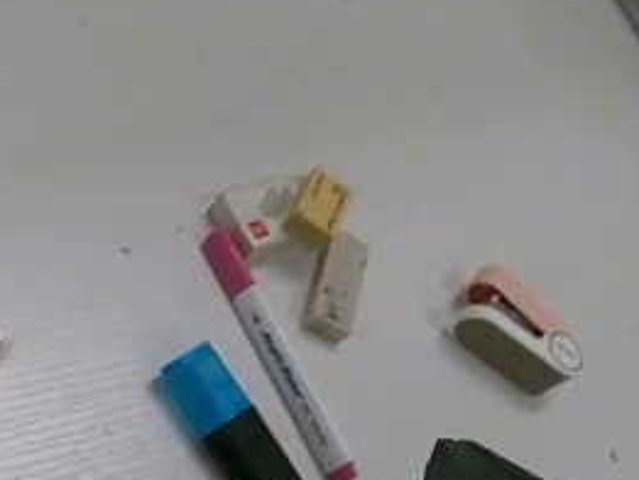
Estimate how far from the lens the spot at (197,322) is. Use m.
0.403 metres
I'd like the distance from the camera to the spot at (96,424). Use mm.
353 millimetres
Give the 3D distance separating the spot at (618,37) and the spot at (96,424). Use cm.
51.5 centimetres
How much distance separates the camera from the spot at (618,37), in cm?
72.5 centimetres
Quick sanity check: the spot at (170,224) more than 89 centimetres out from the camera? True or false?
false
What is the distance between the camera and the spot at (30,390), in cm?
34.5 centimetres
